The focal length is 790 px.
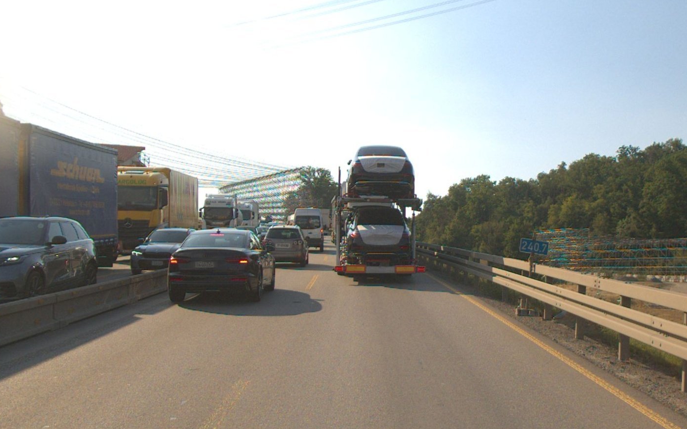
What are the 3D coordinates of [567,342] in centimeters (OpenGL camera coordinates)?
(322, -176, -1122)

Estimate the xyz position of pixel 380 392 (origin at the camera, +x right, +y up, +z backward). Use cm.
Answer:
(35, -160, -745)

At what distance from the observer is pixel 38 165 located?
21469 mm

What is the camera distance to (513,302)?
17.6 m

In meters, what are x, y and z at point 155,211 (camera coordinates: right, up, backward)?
(-7.98, 0.12, -34.37)

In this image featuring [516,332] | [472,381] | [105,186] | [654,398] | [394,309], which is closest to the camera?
[654,398]

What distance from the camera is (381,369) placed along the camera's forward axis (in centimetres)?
874

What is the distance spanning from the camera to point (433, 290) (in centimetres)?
1969

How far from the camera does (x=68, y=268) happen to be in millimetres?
15154

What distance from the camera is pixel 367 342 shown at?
10697 millimetres

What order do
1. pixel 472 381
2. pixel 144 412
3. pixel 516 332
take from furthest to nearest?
1. pixel 516 332
2. pixel 472 381
3. pixel 144 412

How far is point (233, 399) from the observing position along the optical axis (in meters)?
7.14

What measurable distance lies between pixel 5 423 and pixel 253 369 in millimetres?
2834

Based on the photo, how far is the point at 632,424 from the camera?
6.31 m

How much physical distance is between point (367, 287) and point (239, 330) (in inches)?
369

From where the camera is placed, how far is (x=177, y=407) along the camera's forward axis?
22.4 feet

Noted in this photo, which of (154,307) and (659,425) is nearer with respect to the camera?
(659,425)

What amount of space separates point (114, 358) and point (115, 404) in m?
2.68

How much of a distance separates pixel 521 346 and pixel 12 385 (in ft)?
20.2

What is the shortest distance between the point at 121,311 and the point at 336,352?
6216mm

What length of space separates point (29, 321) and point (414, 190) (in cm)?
1285

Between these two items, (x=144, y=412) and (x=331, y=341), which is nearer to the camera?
(x=144, y=412)
